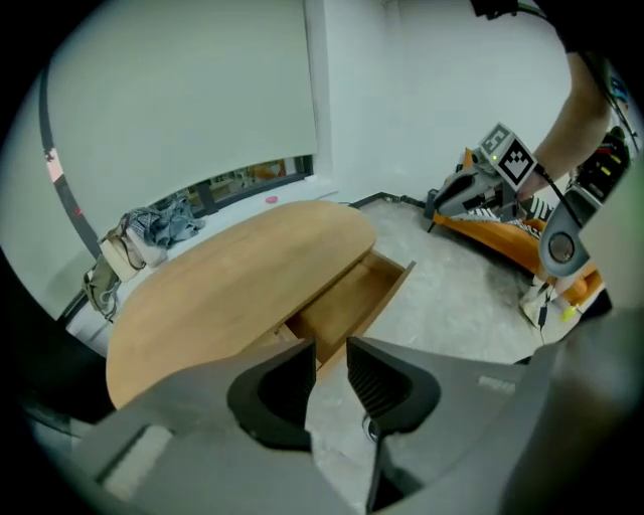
Q: Find the drawer. Give the pixel, then the depth in cm.
A: column 346, row 302, 39.2 centimetres
